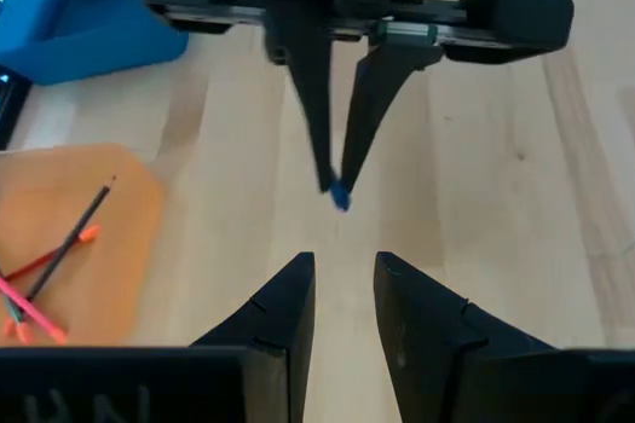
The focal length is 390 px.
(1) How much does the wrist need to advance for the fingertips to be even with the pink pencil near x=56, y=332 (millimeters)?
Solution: roughly 202 millimeters
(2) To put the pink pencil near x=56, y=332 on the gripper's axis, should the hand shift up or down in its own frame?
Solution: down
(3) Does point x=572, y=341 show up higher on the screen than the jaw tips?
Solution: no
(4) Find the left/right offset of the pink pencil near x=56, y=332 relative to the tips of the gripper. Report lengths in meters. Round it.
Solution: 0.24 meters to the left
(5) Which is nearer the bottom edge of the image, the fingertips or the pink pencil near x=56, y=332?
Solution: the pink pencil near x=56, y=332
